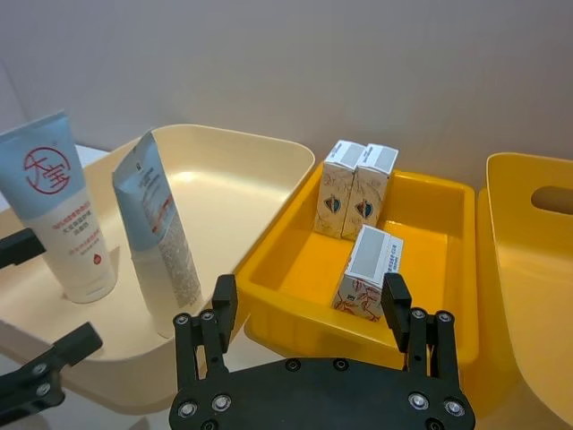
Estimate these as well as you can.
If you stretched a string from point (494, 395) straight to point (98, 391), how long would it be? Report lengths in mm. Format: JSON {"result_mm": 265}
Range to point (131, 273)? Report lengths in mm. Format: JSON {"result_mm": 381}
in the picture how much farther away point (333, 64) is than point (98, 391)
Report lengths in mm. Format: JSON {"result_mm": 141}
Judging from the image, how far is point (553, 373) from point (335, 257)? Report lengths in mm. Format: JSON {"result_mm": 220}
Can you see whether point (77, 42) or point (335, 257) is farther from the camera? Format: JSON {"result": "point (77, 42)"}
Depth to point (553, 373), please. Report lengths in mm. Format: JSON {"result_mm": 300}
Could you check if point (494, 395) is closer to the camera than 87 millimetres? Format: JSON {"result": false}
